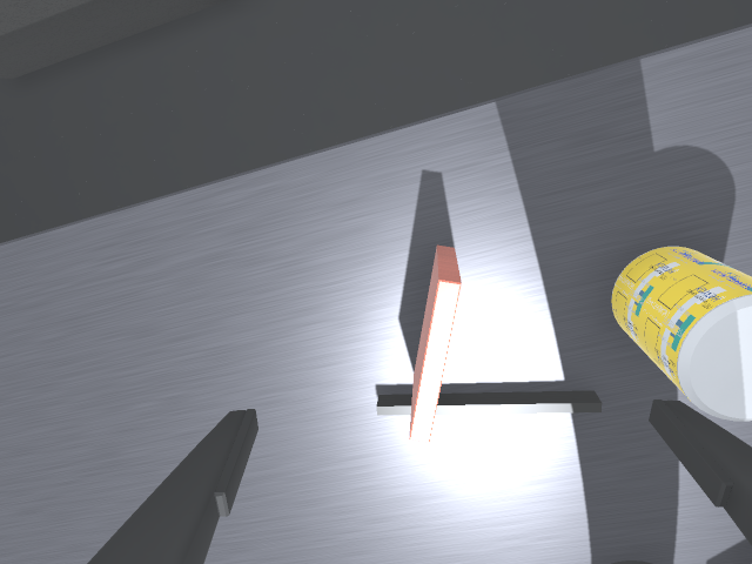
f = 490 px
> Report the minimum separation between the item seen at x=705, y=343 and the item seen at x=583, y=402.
~5.3 cm
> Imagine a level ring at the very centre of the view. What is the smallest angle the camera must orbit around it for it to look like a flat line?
~71 degrees
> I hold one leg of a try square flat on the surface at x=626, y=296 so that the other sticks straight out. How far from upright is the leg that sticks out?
~90 degrees
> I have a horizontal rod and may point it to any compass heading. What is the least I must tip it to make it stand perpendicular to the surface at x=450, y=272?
~0 degrees
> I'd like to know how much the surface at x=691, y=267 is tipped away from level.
~90 degrees
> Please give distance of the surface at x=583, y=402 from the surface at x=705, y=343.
~13.3 cm
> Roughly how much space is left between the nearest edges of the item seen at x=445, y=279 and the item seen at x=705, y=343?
~11.7 cm
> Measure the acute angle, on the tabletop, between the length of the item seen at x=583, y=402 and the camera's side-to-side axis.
~5 degrees
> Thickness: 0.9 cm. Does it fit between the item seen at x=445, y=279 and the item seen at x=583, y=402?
yes
